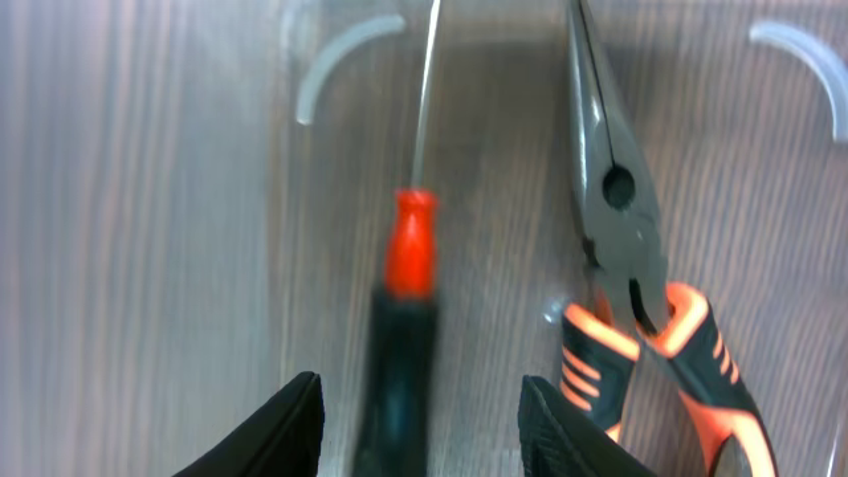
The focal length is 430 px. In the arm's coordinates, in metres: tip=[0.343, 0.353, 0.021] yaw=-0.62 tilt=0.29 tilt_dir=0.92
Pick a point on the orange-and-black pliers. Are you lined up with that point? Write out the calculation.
Orange-and-black pliers: at (657, 306)
Where the gripper would land: (419, 343)
Offset right in the image ≈ 0.059 m
Offset up in the image ≈ 0.016 m
Image right, in the arm's axes = (cos(yaw), sin(yaw)) = (cos(-0.62), sin(-0.62)) = (0.814, -0.581)
Image up, in the arm's axes = (-sin(yaw), cos(yaw)) = (0.581, 0.814)
Move = offset right × image right + offset up × image up = 0.059 × (0.814, -0.581) + 0.016 × (0.581, 0.814) = (0.057, -0.021) m
Target = tip + move = (0.343, 0.353) + (0.057, -0.021) = (0.400, 0.332) m
Length of the move = √(0.057² + (-0.021)²) = 0.061 m
Lined up (within 0.02 m)? 0.061 ≥ 0.02, so no
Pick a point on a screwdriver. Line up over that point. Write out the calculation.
Screwdriver: at (390, 455)
Where the gripper would land: (419, 343)
Offset right in the image ≈ -0.009 m
Offset up in the image ≈ -0.034 m
Image right, in the arm's axes = (cos(yaw), sin(yaw)) = (cos(-0.62), sin(-0.62)) = (0.814, -0.581)
Image up, in the arm's axes = (-sin(yaw), cos(yaw)) = (0.581, 0.814)
Move = offset right × image right + offset up × image up = -0.009 × (0.814, -0.581) + (-0.034) × (0.581, 0.814) = (-0.027, -0.022) m
Target = tip + move = (0.343, 0.353) + (-0.027, -0.022) = (0.316, 0.331) m
Length of the move = √((-0.027)² + (-0.022)²) = 0.035 m
Lined up before the move (within 0.02 m)? 0.035 ≥ 0.02, so no
